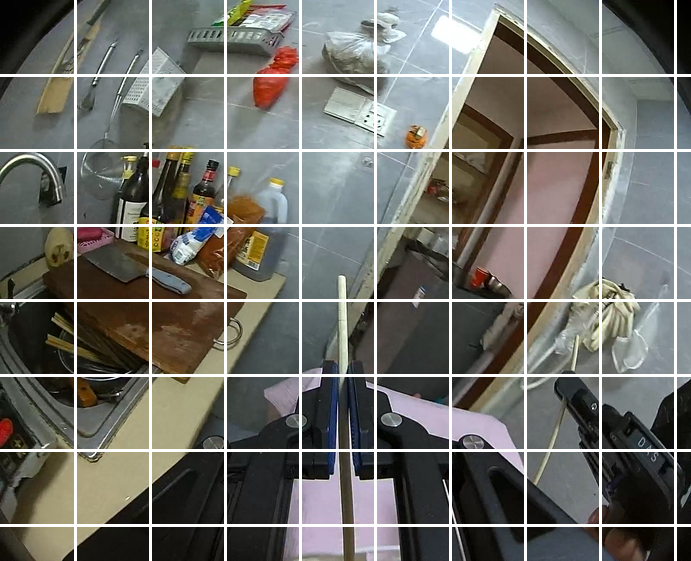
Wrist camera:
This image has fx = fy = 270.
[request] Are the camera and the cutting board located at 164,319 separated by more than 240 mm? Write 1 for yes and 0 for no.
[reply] 1
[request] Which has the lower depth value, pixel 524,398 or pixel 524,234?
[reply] pixel 524,398
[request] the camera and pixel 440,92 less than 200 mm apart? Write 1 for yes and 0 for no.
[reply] 0
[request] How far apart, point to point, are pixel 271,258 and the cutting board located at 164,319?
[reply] 346 mm
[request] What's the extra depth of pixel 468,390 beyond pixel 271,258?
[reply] 450 mm
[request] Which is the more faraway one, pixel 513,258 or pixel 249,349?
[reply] pixel 513,258
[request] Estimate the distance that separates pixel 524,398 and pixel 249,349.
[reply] 1121 mm
